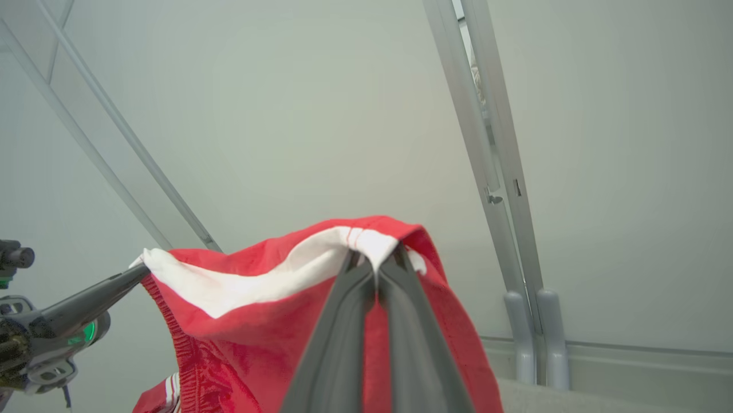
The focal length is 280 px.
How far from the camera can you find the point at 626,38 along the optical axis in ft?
0.899

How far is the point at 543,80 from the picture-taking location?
32.8cm

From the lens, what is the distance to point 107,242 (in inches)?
29.66

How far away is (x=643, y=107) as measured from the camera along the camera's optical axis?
29.5 cm

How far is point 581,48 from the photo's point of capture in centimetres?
29.6

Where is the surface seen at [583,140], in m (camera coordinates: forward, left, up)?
(0.340, -0.267, 0.079)

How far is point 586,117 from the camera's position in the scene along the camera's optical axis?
32.6cm

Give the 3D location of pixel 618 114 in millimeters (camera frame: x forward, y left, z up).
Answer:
(310, -286, 102)

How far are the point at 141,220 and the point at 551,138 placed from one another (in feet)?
3.383

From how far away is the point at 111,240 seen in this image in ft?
2.496

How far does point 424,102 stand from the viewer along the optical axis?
40.7 cm

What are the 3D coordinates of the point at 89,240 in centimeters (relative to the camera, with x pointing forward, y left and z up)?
(73.3, 74.2, -9.6)

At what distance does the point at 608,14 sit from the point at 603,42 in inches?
1.03

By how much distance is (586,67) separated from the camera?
11.91 inches
